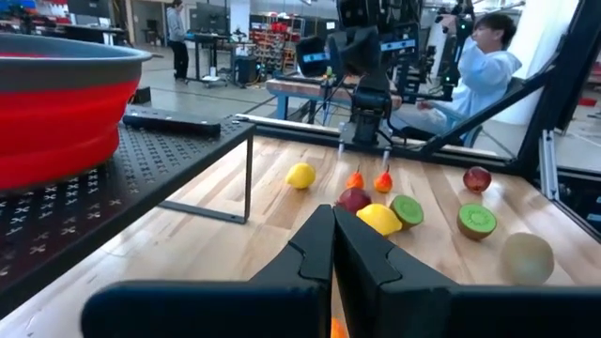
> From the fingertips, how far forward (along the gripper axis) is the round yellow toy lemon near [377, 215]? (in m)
0.268m from the fingertips.
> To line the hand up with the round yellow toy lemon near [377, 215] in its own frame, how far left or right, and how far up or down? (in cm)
Move 8.9cm to the right and 13.9cm down.
